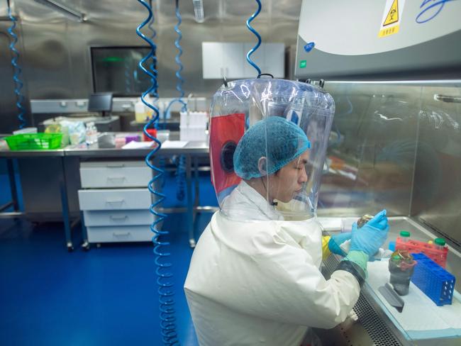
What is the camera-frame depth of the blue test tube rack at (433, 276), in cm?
88.0
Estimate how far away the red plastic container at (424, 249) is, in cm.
104.7
